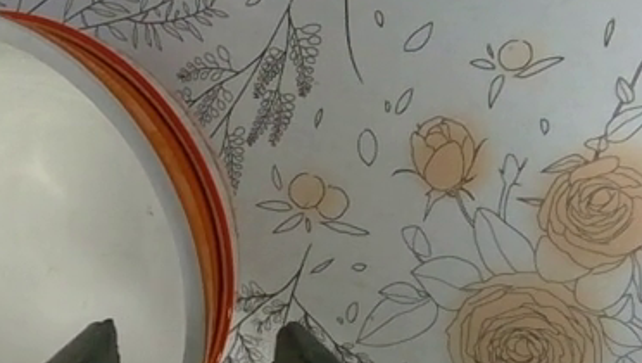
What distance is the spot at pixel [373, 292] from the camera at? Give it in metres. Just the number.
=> 0.216
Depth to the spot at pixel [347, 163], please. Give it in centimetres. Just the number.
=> 21.0
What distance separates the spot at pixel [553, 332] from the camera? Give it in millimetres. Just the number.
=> 206
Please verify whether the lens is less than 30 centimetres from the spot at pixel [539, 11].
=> yes
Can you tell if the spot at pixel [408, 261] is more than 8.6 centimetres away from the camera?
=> yes
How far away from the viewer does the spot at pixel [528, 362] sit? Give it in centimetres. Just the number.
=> 21.0
